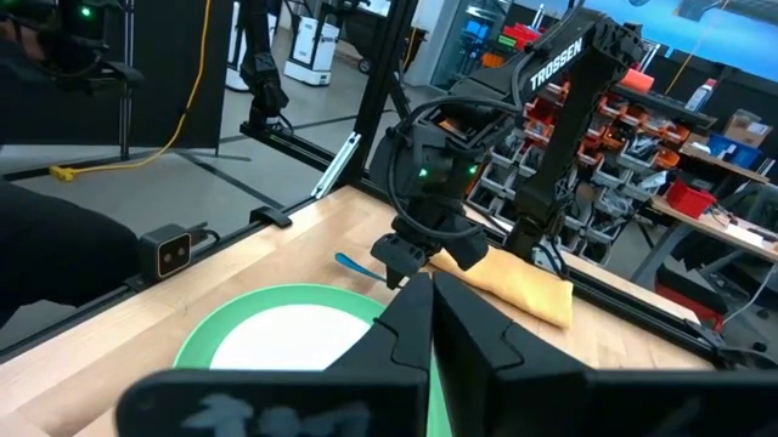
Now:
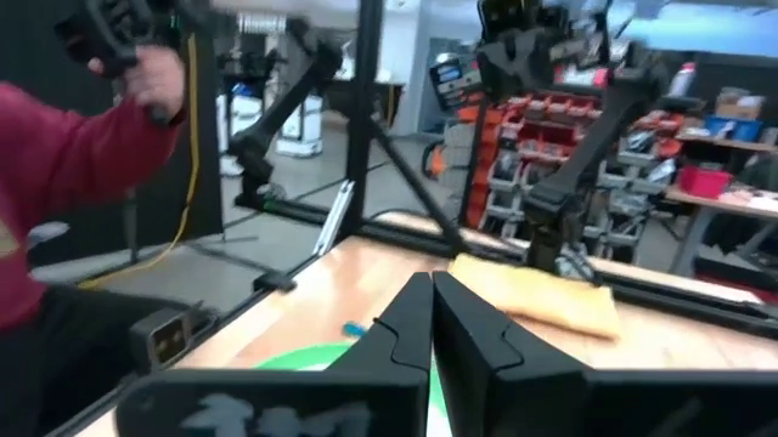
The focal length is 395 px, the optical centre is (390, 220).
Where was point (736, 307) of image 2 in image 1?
[676, 322]
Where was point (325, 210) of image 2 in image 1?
[327, 154]
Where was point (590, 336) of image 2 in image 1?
[544, 323]
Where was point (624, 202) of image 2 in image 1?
[610, 202]
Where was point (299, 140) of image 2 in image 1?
[309, 66]
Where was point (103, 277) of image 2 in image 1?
[90, 168]
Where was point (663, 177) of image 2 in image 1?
[653, 187]
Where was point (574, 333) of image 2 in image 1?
[531, 317]
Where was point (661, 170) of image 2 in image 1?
[654, 180]
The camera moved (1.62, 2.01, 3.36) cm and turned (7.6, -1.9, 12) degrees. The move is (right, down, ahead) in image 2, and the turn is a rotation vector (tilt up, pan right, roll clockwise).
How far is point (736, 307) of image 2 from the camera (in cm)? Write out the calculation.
Same point in image 1: (676, 322)
Lens distortion: small
Without the rotation = (676, 322) rotated by (-7.6, 1.9, -12) degrees = (729, 315)
Disparity in y = 315 - 307 = 8 px, too small to triangulate
Estimated depth: about 62.9 cm
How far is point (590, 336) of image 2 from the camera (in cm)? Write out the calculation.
Same point in image 1: (544, 323)
Lens distortion: small
Without the rotation = (544, 323) rotated by (-7.6, 1.9, -12) degrees = (590, 345)
Disparity in y = 345 - 336 = 9 px, too small to triangulate
Estimated depth: about 53.4 cm
